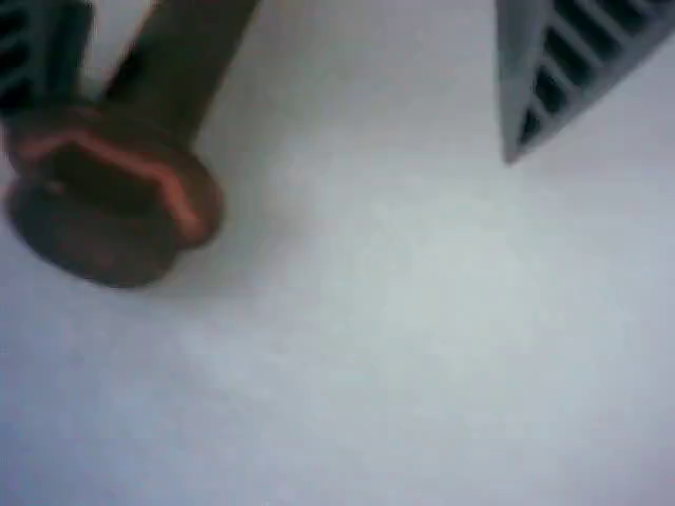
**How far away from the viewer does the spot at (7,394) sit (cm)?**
10.7 centimeters

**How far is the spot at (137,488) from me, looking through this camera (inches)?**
3.9 inches

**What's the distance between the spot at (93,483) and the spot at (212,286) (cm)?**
4.9 centimeters

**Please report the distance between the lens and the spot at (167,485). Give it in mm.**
98 millimeters

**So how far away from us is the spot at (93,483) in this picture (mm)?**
98 millimeters

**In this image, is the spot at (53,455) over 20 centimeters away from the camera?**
no

